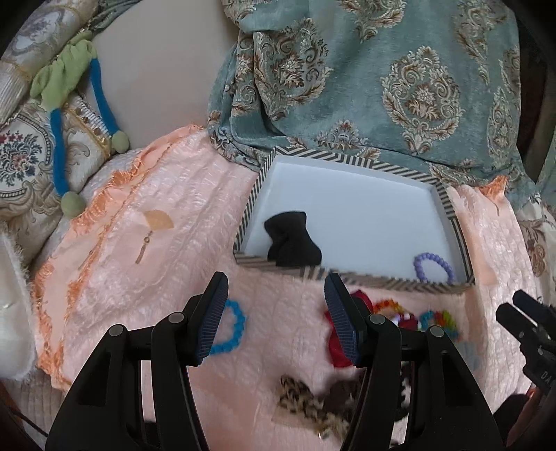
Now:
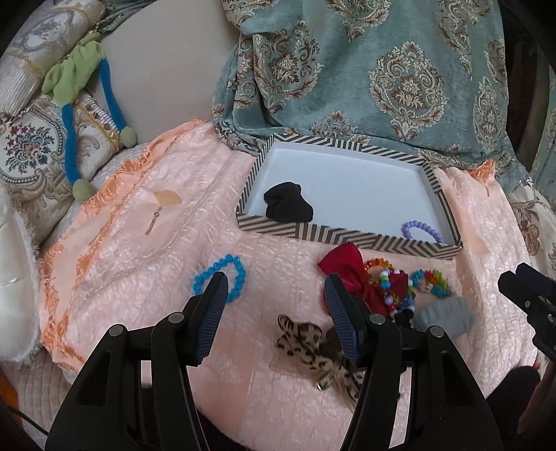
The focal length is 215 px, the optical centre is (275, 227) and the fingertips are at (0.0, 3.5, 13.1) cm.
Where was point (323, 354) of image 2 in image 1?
[326, 409]
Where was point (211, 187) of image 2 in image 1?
[206, 211]
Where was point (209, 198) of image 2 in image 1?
[203, 228]
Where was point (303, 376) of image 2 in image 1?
[305, 427]
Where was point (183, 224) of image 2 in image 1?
[175, 258]
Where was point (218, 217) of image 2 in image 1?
[213, 251]
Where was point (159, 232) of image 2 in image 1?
[150, 262]
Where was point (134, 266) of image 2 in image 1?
[125, 304]
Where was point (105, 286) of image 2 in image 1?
[96, 324]
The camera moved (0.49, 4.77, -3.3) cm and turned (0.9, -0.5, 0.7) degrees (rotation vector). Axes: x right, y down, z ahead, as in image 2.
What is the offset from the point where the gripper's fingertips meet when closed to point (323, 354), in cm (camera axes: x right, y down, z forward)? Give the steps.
In image 1: (326, 409)
Lens distortion: too large to triangulate
Depth by eye ≈ 16.2 cm
Right of the camera ≈ 4.2 cm
Down from the camera ≈ 11.2 cm
Offset = (right, down, depth) - fingertips = (4.2, 11.2, 16.2) - (0.0, 3.5, 13.1) = (4.2, 7.7, 3.1) cm
If I closed now, would that point be between the fingertips? no
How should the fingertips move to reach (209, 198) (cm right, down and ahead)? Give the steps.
In image 1: (203, 228)
Lens distortion: small
Corrected for the turn = (203, 228) rotated by (-0.9, 0.5, -0.7) degrees = (205, 232)
Parallax in y = 232 - 198 = 34 px
Pixels from centre = 232 - 227 = 5 px
Depth = (focal length · move down - pixels from centre · move ahead) / parallax = (215 · 4.77 - 5 · (-3.3)) / 34 = (1025.55 - (-16.5)) / 34 = 1042.05 / 34 = 30.6 cm
Right of the camera ≈ -9.7 cm
Down from the camera ≈ -4.3 cm
Offset = (right, down, depth) - fingertips = (-9.7, -4.3, 30.6) - (0.0, 3.5, 13.1) = (-9.7, -7.8, 17.5) cm
If I closed now, would that point be between the fingertips? no
